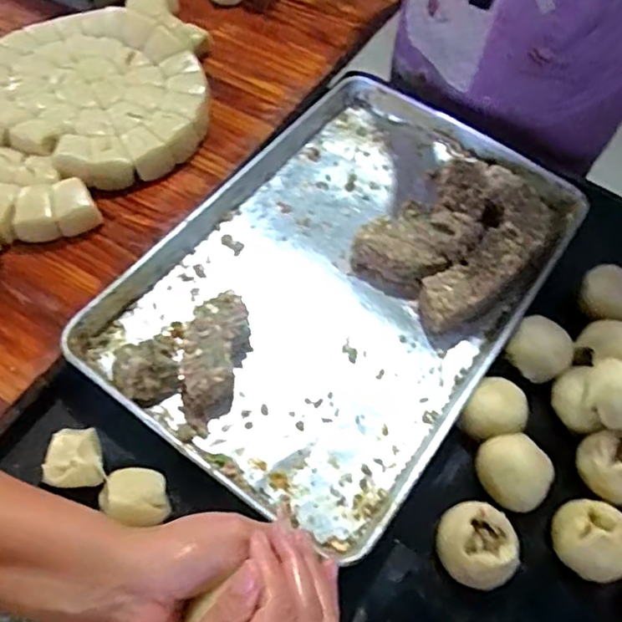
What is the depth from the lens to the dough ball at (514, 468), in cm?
63.0
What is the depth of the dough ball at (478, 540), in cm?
59.2
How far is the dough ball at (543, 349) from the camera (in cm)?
71.5
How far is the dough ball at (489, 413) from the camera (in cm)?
66.9
